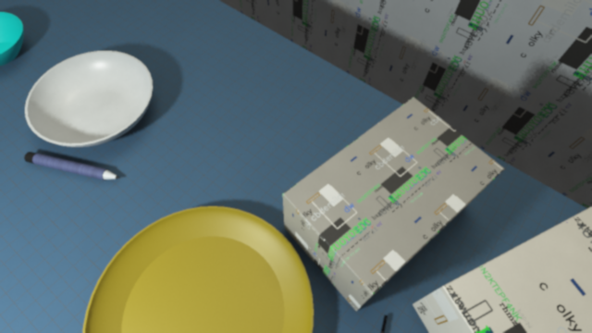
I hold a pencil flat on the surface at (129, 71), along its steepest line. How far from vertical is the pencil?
44°
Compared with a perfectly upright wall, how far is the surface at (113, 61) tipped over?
33°
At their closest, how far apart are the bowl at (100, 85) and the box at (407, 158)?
9.2in
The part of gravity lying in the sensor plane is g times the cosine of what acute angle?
60°
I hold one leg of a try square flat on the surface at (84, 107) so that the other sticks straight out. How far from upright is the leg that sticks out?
0°
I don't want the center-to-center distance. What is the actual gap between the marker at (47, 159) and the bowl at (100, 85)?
0.7in
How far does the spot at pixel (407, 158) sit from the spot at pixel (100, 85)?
17.9in
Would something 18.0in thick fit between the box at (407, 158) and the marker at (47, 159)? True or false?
False
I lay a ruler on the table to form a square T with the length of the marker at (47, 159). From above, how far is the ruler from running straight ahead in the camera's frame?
14°
